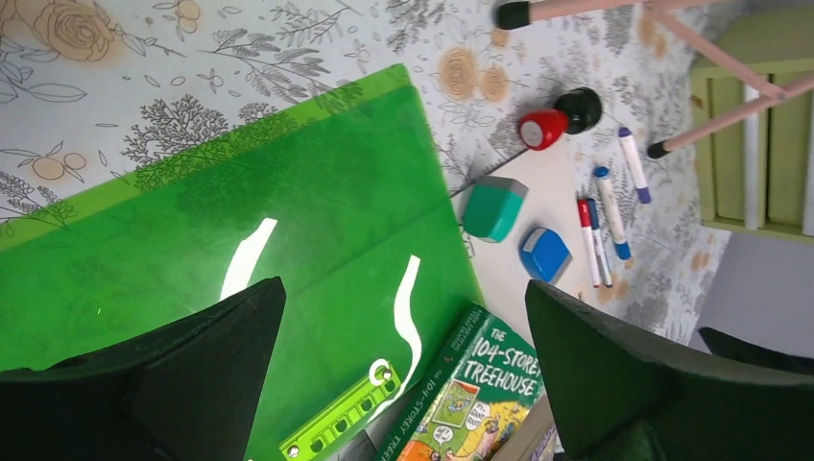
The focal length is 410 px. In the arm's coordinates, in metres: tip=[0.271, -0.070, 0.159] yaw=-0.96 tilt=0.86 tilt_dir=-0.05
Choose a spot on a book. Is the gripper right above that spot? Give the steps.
Book: at (465, 413)
Where the gripper would land: (272, 219)
Error right in the image ~ 0.140 m
Error up in the image ~ -0.180 m
Image right, in the arm's axes = (cos(yaw), sin(yaw)) = (cos(-0.96), sin(-0.96)) = (0.574, -0.819)
Image up, in the arm's axes = (-sin(yaw), cos(yaw)) = (0.819, 0.574)
Move = error right * image right + error up * image up = 0.140 * (0.574, -0.819) + (-0.180) * (0.819, 0.574) = (-0.067, -0.218) m
New position = tip + move = (0.271, -0.070) + (-0.067, -0.218) = (0.204, -0.288) m
Length of the move = sqrt((-0.067)**2 + (-0.218)**2) = 0.228 m
Lined up (within 0.02 m)? 0.228 >= 0.02, so no
